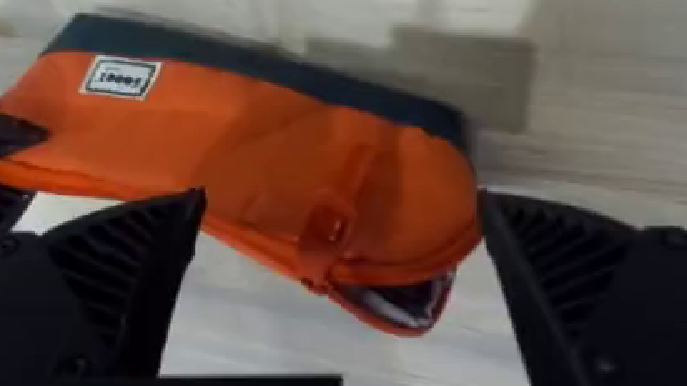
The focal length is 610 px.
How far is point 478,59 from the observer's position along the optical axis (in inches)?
10.43

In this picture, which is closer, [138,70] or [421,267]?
[421,267]

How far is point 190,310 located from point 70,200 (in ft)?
0.34

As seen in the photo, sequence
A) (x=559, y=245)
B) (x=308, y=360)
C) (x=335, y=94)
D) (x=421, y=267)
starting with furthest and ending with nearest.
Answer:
(x=308, y=360) → (x=335, y=94) → (x=421, y=267) → (x=559, y=245)

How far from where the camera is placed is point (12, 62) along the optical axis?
0.35 m

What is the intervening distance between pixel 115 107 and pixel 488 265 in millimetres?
194

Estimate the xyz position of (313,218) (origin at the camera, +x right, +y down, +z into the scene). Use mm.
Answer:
(-11, 9, 225)

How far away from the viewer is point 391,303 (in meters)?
0.24

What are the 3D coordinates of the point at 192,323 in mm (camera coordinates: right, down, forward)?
(-99, 85, 405)

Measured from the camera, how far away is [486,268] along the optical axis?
31.2 cm

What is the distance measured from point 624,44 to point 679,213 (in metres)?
0.08

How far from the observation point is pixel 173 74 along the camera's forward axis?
0.890 feet

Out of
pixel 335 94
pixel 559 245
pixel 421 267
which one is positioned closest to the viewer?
pixel 559 245

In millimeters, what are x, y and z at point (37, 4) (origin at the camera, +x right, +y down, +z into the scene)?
(-169, -104, 327)

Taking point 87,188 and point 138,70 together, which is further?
point 138,70

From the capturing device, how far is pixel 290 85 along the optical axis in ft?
0.89

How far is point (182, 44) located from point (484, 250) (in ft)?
0.59

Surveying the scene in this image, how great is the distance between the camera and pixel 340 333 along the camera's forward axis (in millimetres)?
366

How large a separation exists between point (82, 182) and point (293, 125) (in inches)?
3.41

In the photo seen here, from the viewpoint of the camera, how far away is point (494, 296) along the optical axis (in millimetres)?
319

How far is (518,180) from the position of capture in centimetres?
28.5

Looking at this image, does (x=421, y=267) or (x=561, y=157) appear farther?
(x=561, y=157)

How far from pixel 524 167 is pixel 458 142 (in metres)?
0.04
